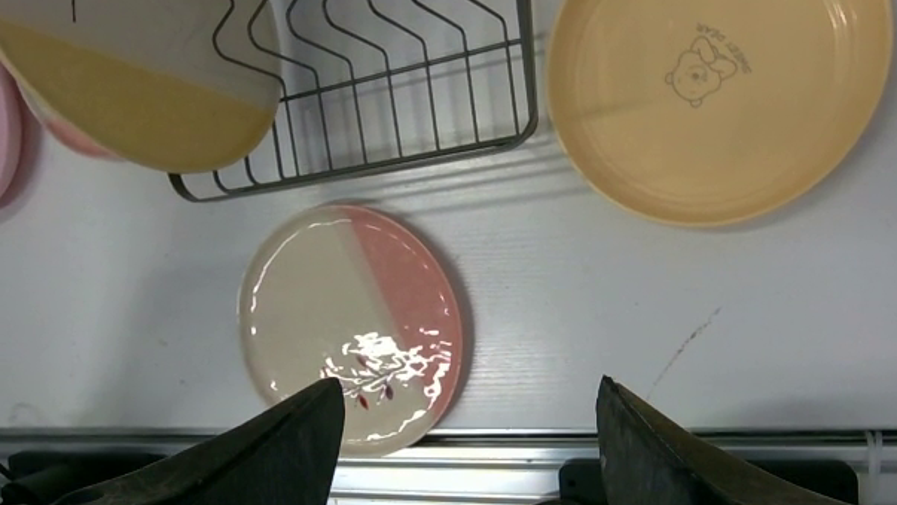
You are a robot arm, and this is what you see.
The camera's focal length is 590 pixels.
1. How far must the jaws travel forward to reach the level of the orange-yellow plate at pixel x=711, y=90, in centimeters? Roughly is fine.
Close to 28 cm.
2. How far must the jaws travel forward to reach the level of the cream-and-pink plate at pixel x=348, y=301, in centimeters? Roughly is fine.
Close to 24 cm.
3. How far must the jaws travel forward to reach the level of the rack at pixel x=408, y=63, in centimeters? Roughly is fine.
Close to 35 cm.
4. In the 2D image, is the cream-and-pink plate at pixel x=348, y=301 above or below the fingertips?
The cream-and-pink plate at pixel x=348, y=301 appears above the fingertips in the 2D image.
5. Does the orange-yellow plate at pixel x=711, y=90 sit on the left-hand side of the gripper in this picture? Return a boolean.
false
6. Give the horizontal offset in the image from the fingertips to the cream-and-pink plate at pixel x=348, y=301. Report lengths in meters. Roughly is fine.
0.11 m to the left.
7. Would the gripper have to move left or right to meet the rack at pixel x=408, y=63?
From what I can see, left.
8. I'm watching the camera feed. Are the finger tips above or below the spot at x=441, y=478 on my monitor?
In the picture, the finger tips are above the spot at x=441, y=478.
